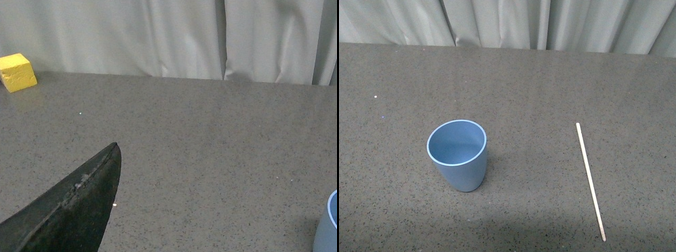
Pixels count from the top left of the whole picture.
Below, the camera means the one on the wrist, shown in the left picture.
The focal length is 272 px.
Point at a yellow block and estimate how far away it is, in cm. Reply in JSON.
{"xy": [14, 71], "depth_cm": 59.6}
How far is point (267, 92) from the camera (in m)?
0.673
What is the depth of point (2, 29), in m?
0.630
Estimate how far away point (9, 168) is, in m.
0.423
